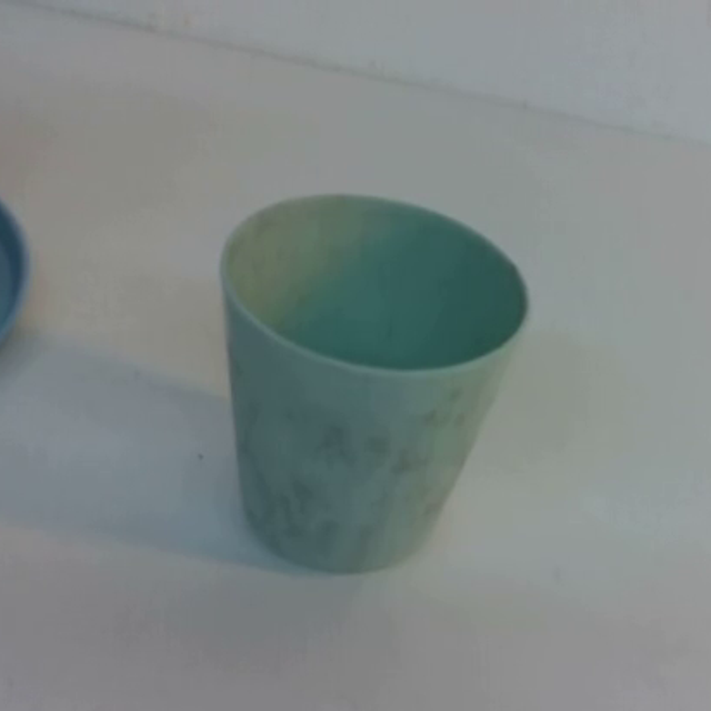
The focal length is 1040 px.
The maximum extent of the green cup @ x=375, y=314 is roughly 10.5cm.
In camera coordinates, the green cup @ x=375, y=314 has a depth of 30.9cm.
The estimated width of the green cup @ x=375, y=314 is 6.9cm.
